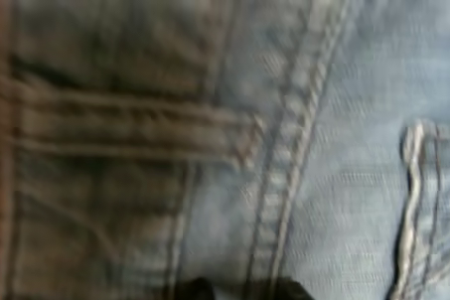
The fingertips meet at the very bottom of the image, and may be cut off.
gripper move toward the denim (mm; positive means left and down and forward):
[-3, -39, +23]
